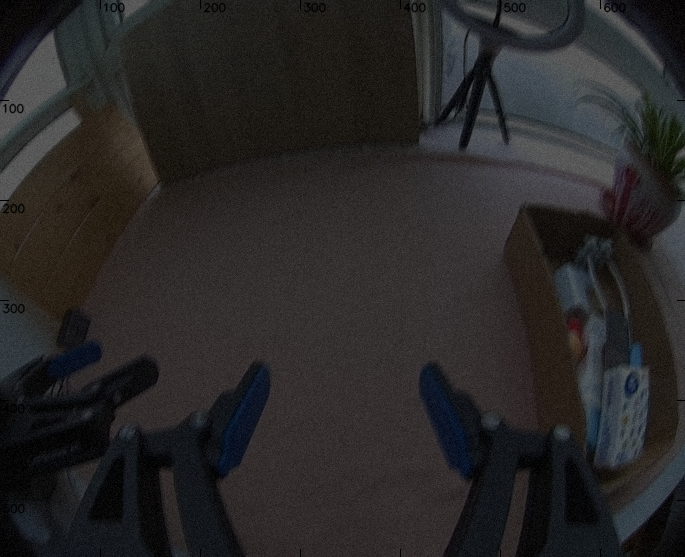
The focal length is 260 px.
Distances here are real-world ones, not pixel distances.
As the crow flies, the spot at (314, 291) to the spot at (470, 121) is 39.8 cm.
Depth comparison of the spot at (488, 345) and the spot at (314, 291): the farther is the spot at (314, 291).
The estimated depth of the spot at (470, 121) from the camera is 34.2 cm.
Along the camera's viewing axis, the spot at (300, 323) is 23.6 cm out.
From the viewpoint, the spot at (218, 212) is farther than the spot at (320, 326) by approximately 11.7 cm.
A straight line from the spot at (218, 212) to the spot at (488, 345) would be 38.3 cm long.
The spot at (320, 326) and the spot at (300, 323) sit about 1.9 cm from each other.
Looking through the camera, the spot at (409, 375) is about 19.8 cm away.
